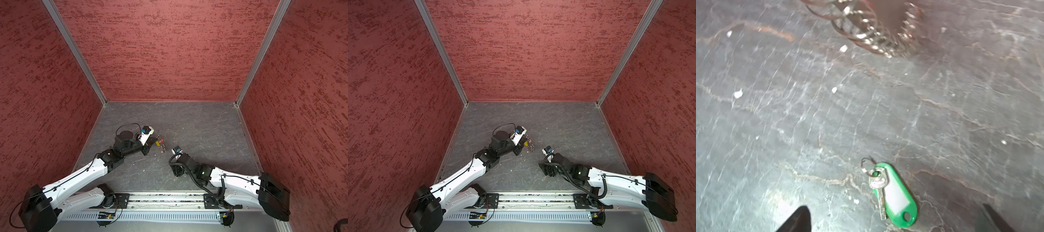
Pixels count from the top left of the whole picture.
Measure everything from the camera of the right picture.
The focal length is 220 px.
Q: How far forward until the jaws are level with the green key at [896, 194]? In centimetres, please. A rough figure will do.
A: Approx. 6 cm
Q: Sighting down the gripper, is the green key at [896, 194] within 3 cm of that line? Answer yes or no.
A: No
